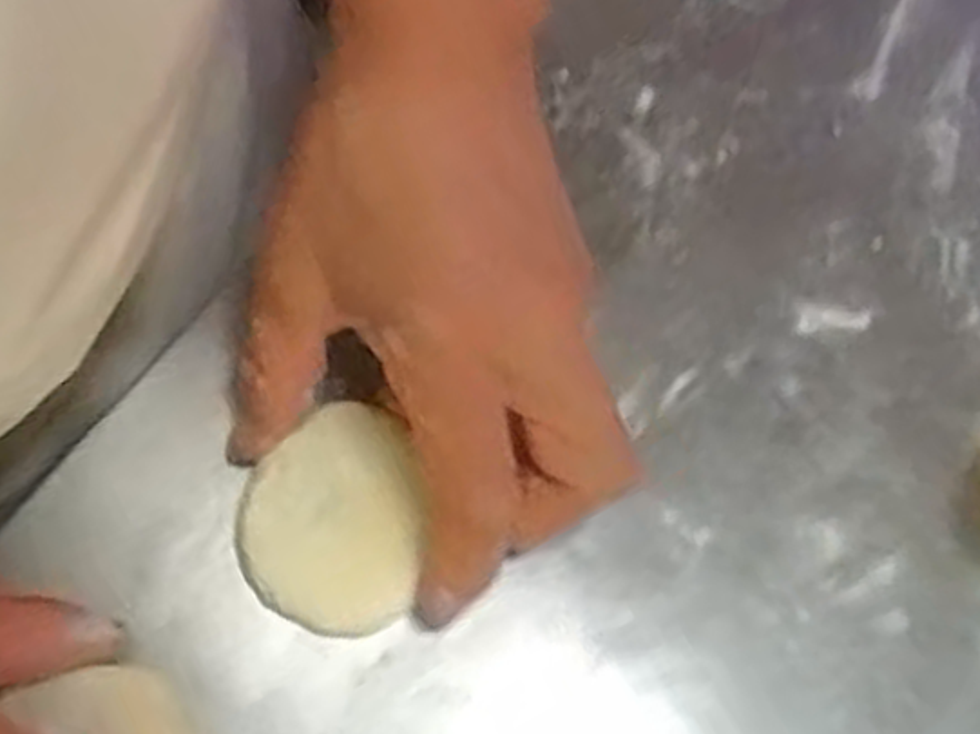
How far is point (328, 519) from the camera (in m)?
0.38
